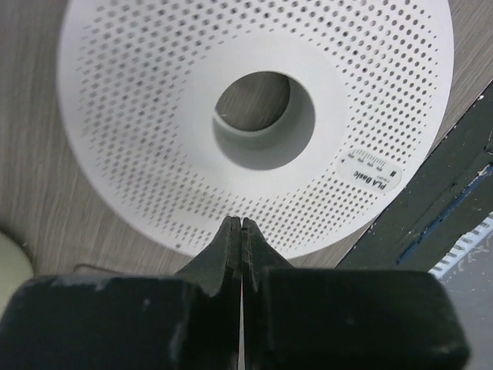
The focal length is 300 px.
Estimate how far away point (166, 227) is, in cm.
18.6
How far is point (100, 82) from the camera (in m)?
0.138
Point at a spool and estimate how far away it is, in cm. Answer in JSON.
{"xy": [139, 154], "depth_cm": 15.9}
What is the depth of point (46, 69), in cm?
19.2
